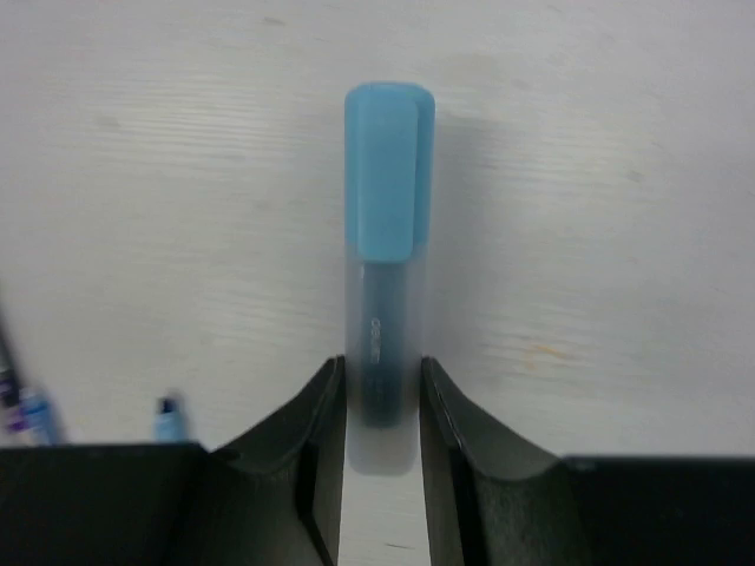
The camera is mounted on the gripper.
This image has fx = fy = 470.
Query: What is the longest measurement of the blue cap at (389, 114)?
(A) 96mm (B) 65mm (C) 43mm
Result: (C)
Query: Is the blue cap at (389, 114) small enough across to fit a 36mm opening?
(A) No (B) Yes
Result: (B)
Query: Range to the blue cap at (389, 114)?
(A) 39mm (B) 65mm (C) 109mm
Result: (C)
